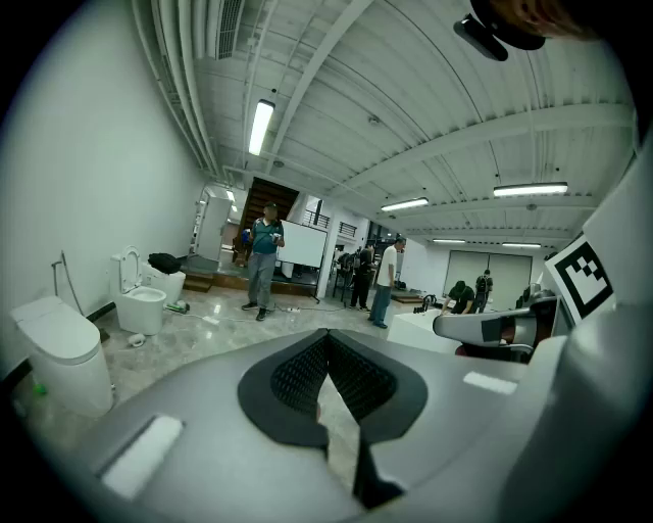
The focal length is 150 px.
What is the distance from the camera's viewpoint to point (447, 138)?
1785 millimetres

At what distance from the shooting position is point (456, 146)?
69.25 inches
